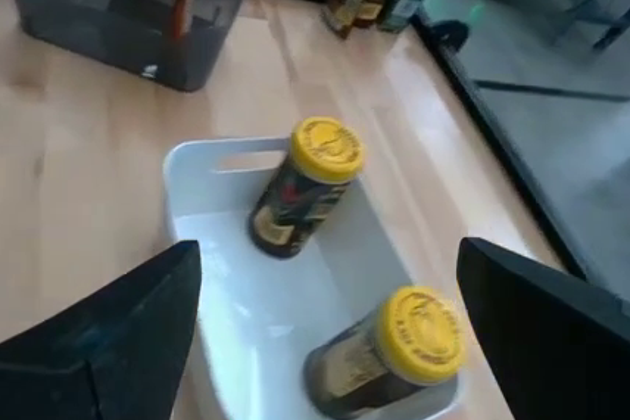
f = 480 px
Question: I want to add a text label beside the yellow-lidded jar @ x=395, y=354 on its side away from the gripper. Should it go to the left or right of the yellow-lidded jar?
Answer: right

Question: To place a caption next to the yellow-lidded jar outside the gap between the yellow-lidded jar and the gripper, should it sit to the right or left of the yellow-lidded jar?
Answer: right

